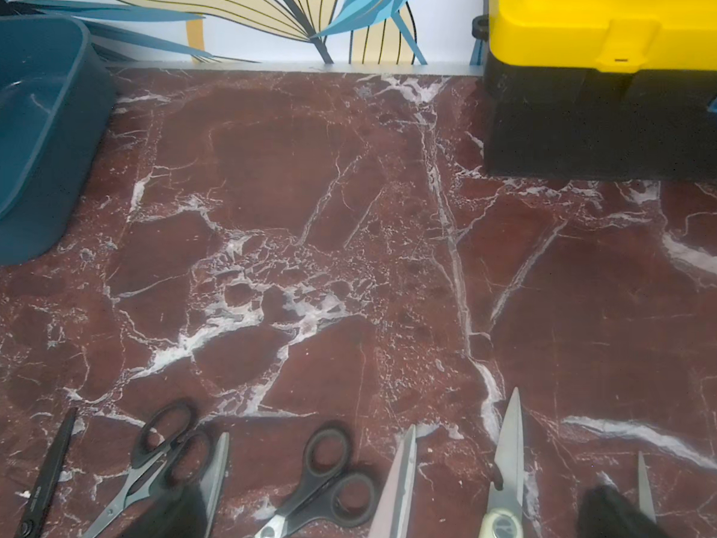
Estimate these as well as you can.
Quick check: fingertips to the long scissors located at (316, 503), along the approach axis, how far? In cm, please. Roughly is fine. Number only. 12
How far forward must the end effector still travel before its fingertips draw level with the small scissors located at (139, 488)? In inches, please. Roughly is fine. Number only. 5
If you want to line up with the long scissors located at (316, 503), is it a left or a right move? left
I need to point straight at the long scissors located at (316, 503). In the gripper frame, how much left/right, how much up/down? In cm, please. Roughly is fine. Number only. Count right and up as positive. (-5, -17)
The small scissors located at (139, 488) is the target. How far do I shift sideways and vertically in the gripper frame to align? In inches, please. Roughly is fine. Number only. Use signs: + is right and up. (-7, -7)
